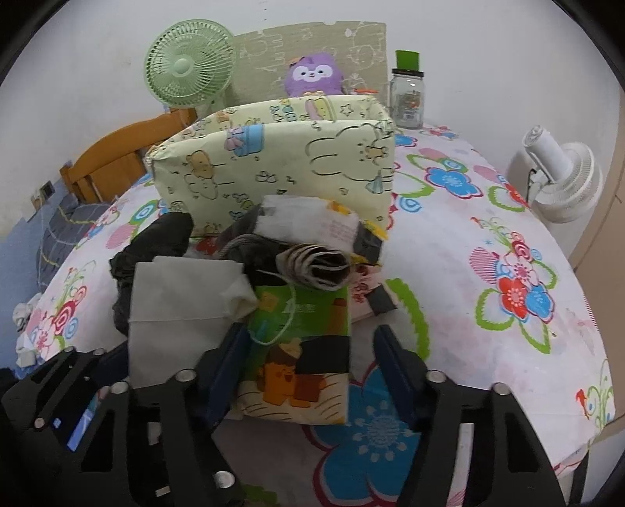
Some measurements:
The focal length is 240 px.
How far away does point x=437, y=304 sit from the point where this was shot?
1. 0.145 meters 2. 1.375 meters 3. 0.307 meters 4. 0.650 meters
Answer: 1. 0.145 meters
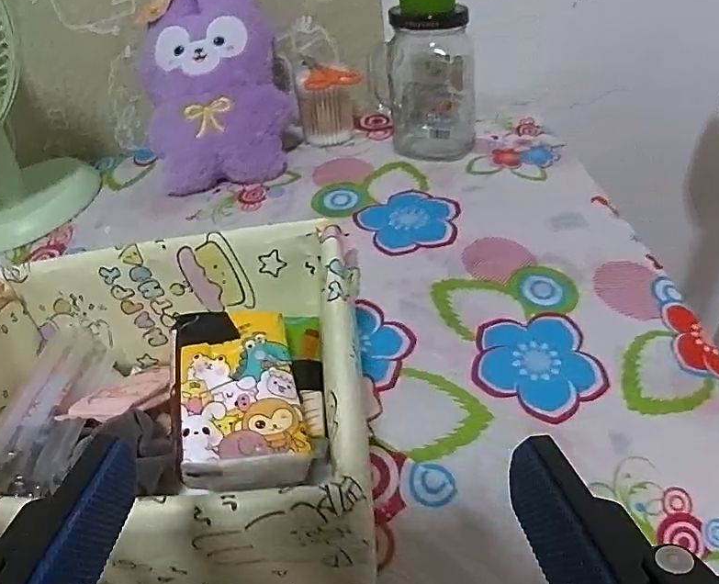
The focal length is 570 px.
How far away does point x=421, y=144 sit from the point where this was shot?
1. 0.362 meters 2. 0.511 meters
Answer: 2. 0.511 meters
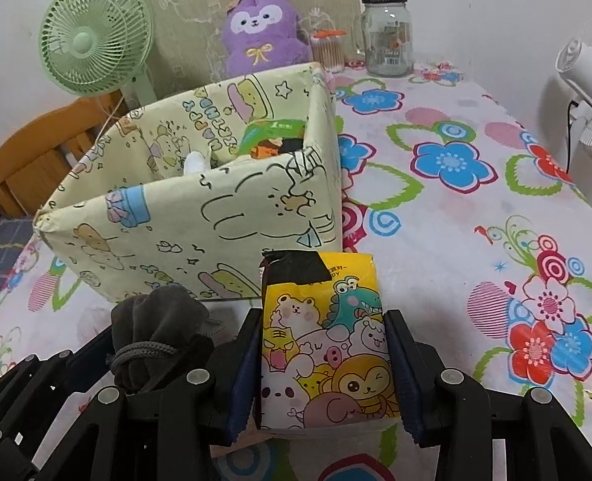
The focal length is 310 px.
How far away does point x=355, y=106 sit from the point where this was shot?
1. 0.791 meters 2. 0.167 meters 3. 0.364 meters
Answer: 3. 0.364 meters
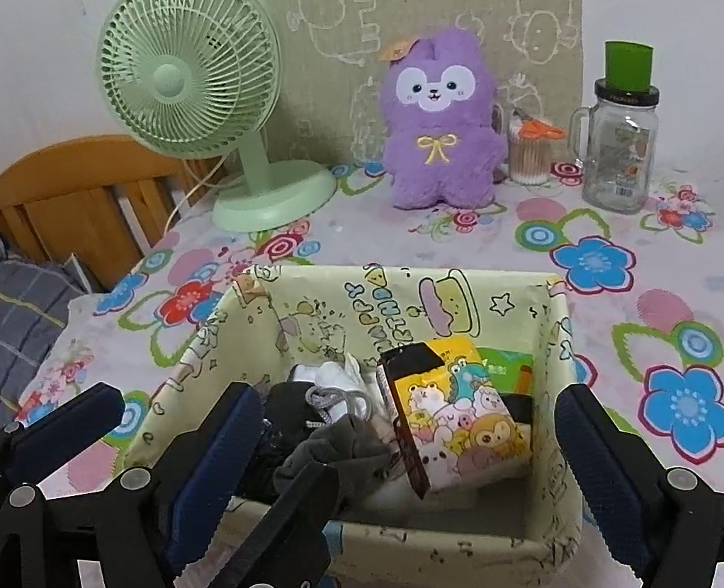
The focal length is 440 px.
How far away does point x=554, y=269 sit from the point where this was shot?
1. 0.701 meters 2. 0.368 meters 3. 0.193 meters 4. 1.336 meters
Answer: 2. 0.368 meters
